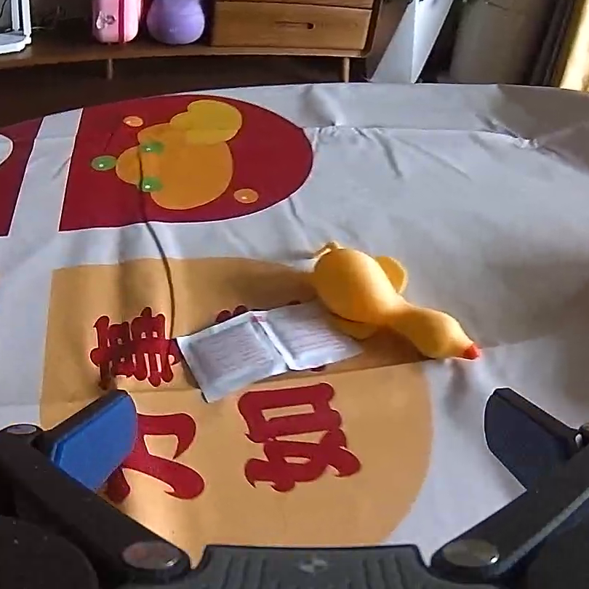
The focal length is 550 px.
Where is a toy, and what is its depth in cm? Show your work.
Position in the image: (359, 286)
Endpoints: (312, 282), (456, 320)
Apparent span = sqrt((456 - 312)^2 + (320 - 282)^2) = 149 px
Real span ≈ 8.7 cm
Depth = focal length * real span / apparent span = 550 * 8.7 / 149 = 32.1 cm
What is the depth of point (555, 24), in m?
1.54
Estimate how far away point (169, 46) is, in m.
1.46
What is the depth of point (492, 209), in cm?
44.5
